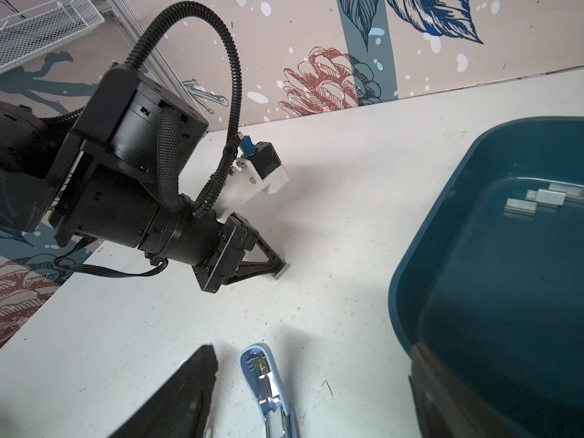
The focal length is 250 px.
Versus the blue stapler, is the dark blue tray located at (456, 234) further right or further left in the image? right
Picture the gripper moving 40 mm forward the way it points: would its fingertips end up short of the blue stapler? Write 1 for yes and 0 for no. 1
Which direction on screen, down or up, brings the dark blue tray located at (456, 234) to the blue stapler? down
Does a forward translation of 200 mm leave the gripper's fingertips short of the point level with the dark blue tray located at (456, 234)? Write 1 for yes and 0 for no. 0
